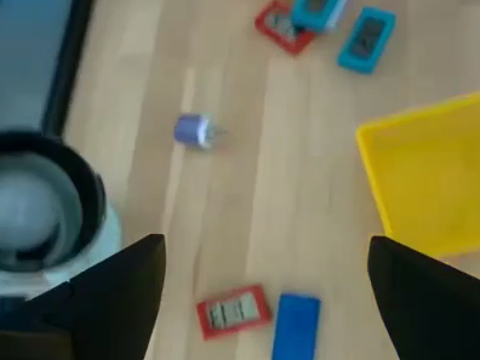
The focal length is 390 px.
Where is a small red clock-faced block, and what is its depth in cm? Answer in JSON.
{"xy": [234, 312], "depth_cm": 35.3}
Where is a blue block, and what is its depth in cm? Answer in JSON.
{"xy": [293, 335], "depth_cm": 33.1}
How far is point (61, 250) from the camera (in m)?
0.300
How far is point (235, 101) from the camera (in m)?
0.422
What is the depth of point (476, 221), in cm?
33.2
